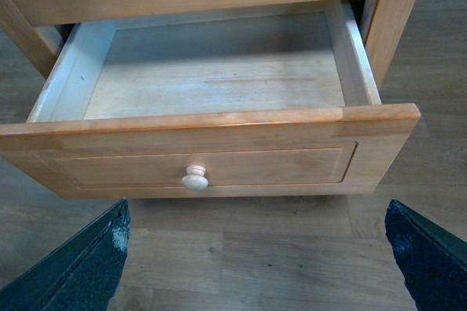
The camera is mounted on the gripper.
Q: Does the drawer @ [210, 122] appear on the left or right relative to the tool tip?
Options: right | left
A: left
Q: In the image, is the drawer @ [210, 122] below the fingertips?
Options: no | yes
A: no
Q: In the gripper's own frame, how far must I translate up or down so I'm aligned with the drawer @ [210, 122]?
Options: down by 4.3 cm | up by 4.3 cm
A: down by 4.3 cm
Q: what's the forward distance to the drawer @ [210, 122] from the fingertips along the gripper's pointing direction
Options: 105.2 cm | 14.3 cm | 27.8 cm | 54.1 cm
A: 14.3 cm
